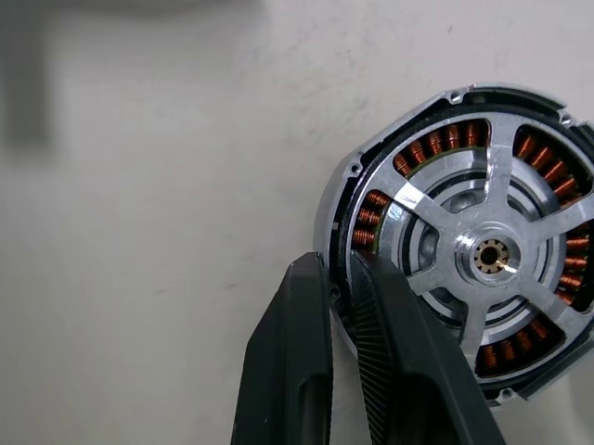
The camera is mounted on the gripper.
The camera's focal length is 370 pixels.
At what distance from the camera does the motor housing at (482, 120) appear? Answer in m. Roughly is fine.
0.10 m

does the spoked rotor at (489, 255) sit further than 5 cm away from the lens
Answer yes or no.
Yes

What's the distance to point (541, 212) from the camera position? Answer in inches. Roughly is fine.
4 in

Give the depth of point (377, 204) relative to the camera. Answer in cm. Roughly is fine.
10 cm

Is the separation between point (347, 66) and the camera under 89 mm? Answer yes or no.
No

